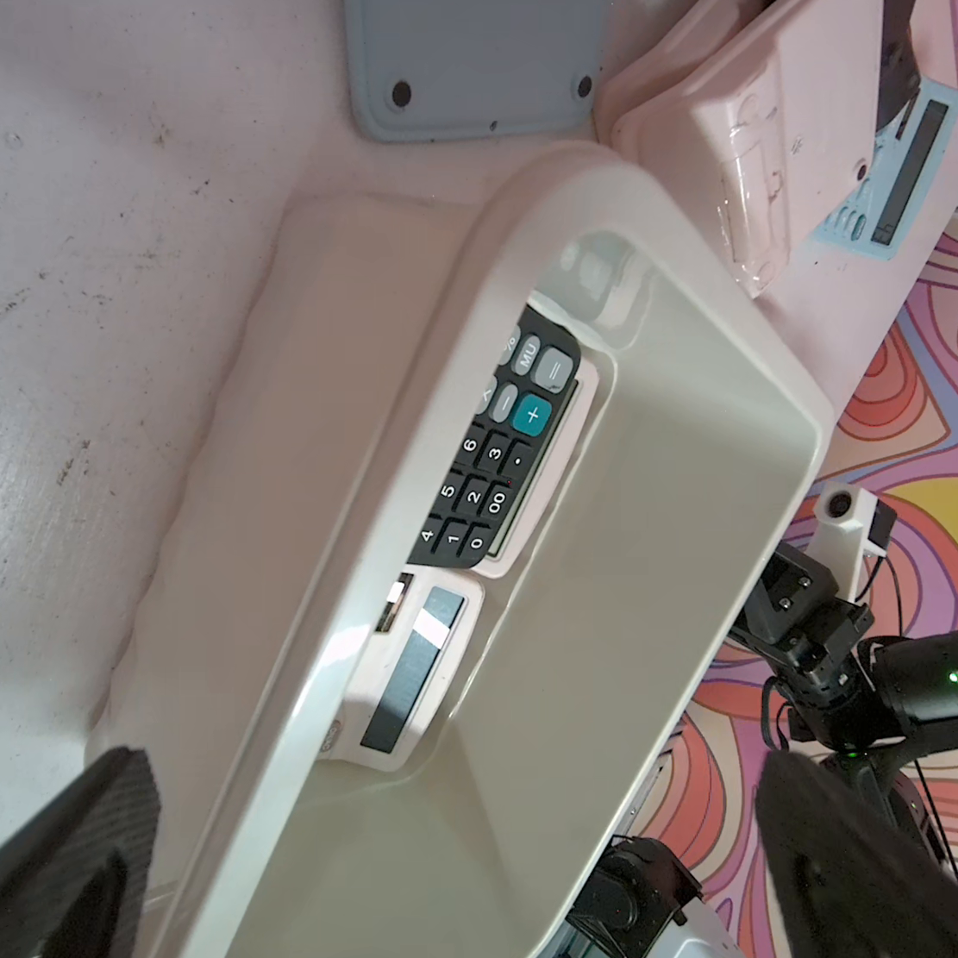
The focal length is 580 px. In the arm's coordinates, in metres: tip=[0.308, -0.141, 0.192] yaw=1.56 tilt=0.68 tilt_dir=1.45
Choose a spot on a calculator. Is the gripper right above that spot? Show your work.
Calculator: pixel (531, 386)
Where the gripper would land: (184, 398)
Error right in the picture ≈ 0.133 m
Error up in the picture ≈ -0.018 m, ignoring height (the point only appears above the landing spot because of the viewpoint)
Picture right, in the arm's axes = (cos(yaw), sin(yaw)) = (cos(1.56), sin(1.56)) = (0.011, 1.000)
Picture up, in the arm's axes = (-sin(yaw), cos(yaw)) = (-1.000, 0.011)
Move = error right × picture right + error up × picture up = 0.133 × (0.011, 1.000) + (-0.018) × (-1.000, 0.011) = (0.019, 0.133) m
Goal = tip + move = (0.308, -0.141) + (0.019, 0.133) = (0.327, -0.008) m
Length of the move = √(0.019² + 0.133²) = 0.134 m
Lined up (within 0.02 m)? 0.134 ≥ 0.02, so no
